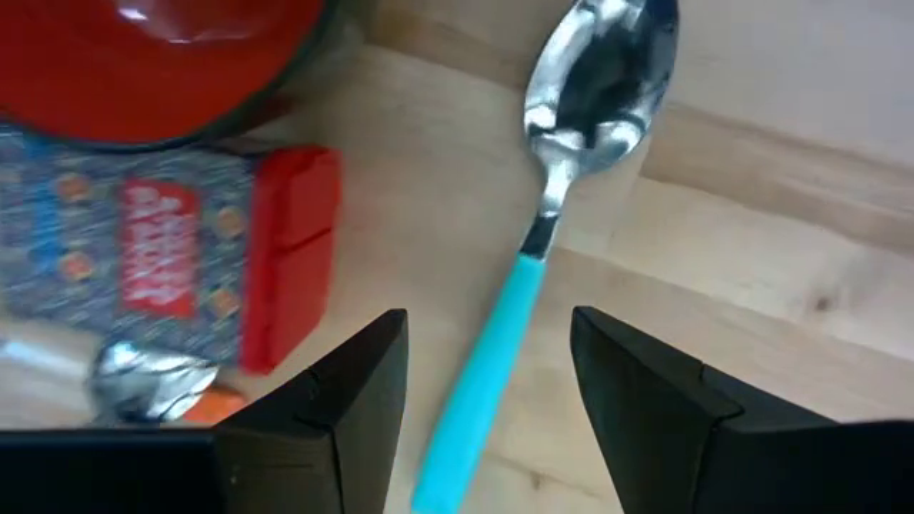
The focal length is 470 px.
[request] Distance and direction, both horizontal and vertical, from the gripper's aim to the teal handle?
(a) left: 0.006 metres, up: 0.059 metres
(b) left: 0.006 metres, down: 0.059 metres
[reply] (b)
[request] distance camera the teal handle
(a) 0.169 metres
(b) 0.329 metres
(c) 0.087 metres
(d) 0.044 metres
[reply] (a)
